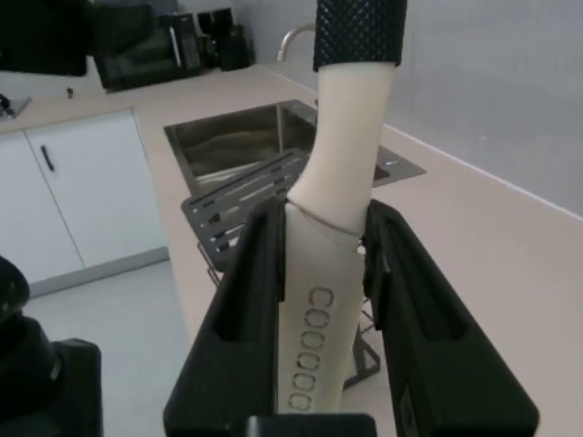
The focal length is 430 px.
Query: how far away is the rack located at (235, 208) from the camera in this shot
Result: 34.7 centimeters
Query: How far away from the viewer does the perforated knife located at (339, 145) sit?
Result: 10.7 centimeters
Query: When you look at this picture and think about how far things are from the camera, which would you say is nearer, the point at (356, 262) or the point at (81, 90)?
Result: The point at (356, 262)
